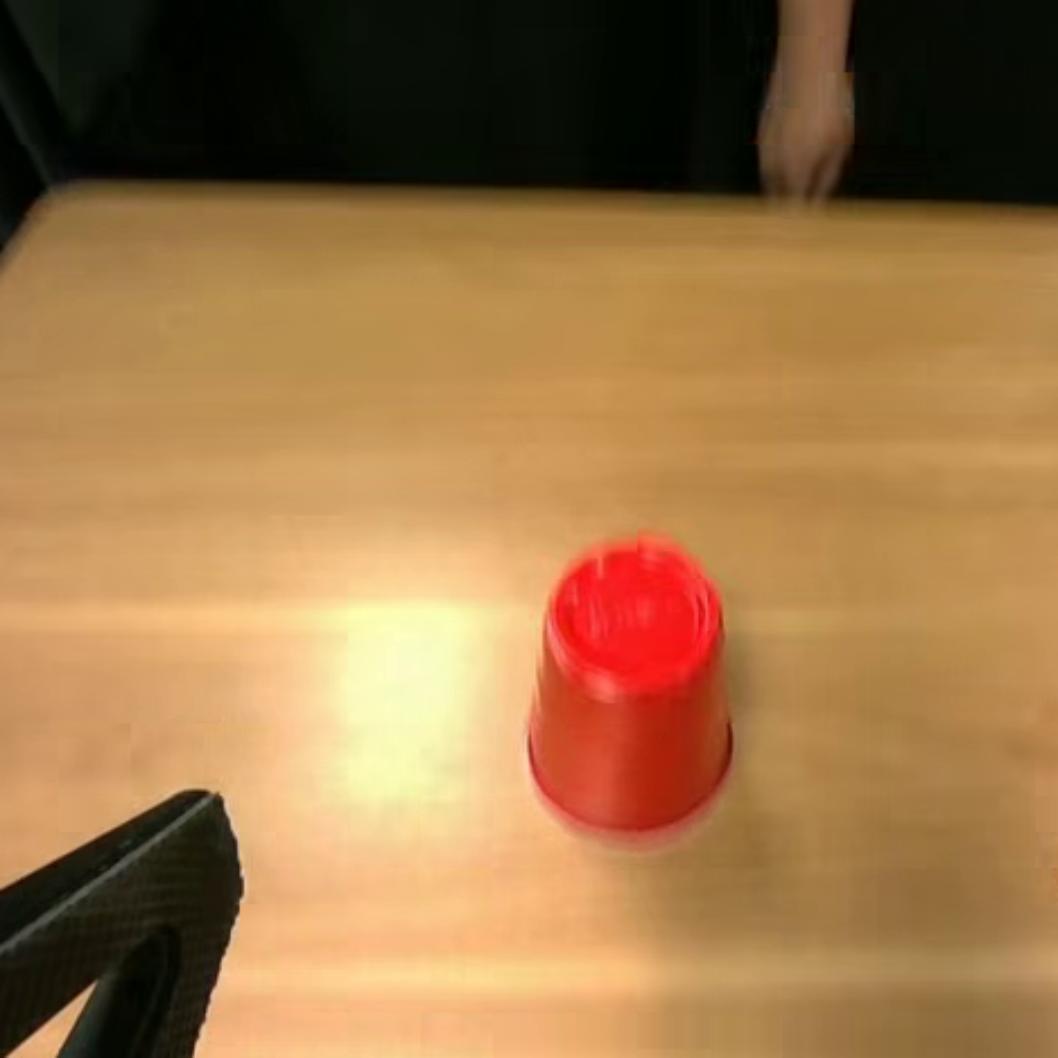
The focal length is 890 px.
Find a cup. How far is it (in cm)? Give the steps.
Location: (629, 740)
Endpoints: (539, 686), (722, 686)
Apparent size = 722 - 539 = 183 px
True size ≈ 6.8 cm
Distance = focal length * true size / apparent size = 890 * 6.8 / 183 = 33.1 cm
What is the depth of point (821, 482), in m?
0.496
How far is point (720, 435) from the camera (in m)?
0.513
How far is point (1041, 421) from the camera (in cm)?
53.1
